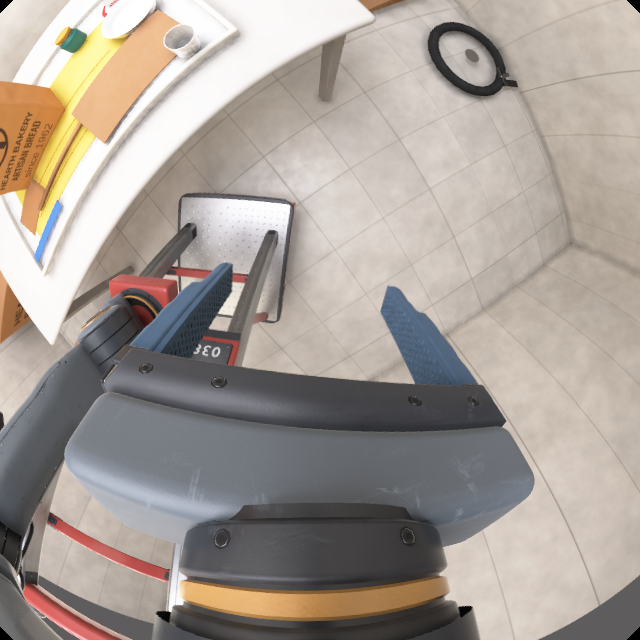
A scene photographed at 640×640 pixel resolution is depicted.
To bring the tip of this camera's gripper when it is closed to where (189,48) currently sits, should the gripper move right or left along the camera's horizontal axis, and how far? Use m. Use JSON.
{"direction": "left", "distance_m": 0.276}

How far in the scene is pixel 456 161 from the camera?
110.6cm

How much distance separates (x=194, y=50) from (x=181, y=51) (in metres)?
0.044

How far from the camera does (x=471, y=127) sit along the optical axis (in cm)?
100.5

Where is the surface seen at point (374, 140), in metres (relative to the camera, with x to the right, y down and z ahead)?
(0.263, -0.867, 1.073)

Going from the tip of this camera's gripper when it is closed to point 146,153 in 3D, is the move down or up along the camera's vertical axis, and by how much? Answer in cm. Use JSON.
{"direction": "up", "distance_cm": 38.8}

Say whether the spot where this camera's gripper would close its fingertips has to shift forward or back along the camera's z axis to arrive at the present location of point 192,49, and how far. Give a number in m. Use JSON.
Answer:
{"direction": "forward", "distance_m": 0.118}

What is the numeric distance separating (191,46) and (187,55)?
4.3cm

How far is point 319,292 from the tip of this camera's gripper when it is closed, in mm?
1244

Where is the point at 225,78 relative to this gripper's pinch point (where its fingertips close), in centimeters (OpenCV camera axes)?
(-20.8, -52.7, 20.0)

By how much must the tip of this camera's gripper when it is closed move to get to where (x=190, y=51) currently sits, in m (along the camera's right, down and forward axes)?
(-0.282, -0.577, 0.121)

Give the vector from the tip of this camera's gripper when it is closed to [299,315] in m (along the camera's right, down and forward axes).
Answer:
(-0.107, 0.000, 1.299)

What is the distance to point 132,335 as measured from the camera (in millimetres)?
383

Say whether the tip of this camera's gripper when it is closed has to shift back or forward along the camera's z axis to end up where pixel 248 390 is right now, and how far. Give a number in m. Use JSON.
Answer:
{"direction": "back", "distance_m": 0.137}

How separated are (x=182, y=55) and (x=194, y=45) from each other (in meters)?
0.041

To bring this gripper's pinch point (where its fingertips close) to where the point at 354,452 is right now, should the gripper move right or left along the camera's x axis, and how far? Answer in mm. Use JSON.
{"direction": "right", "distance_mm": 16}

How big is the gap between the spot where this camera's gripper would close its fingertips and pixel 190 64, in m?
0.638

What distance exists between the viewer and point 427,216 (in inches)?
49.37

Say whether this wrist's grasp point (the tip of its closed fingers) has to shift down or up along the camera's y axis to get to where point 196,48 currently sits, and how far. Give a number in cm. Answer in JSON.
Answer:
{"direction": "up", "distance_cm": 59.5}

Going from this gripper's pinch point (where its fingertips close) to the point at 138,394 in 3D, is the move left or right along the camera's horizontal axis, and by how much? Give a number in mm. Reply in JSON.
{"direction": "left", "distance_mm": 41}
